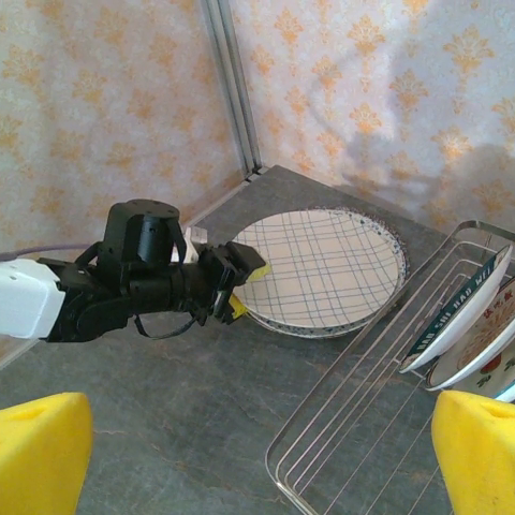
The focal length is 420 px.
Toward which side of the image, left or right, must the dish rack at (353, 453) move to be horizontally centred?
Left
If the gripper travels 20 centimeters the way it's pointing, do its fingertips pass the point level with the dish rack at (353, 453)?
No
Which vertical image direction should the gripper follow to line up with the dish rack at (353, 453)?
Down
